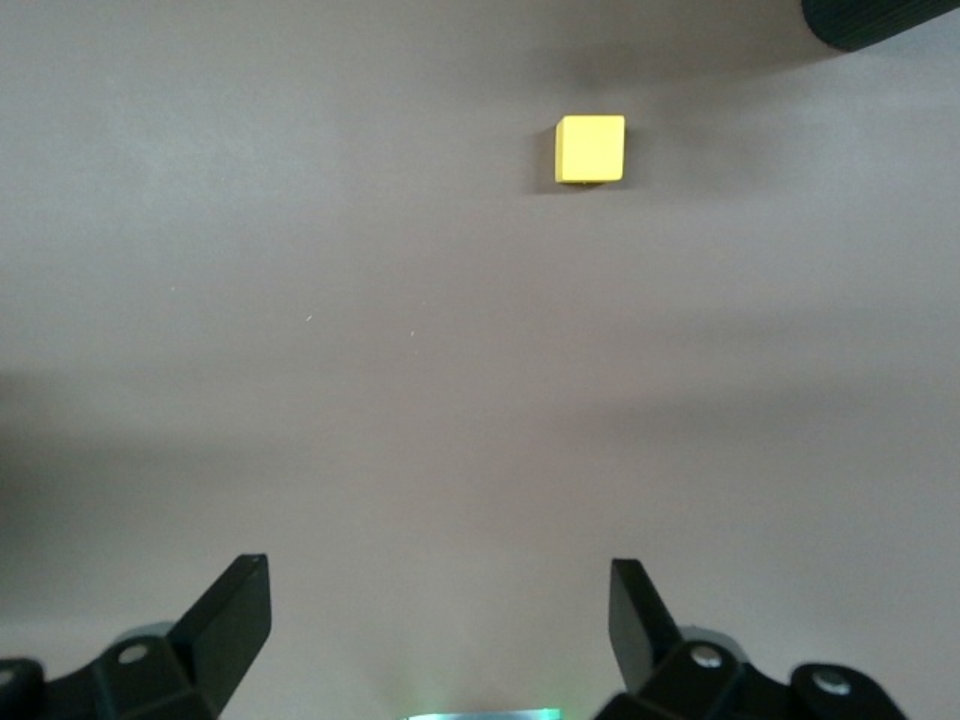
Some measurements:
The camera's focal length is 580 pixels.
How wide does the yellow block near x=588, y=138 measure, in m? 0.055
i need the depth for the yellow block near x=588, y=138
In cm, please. 46.8
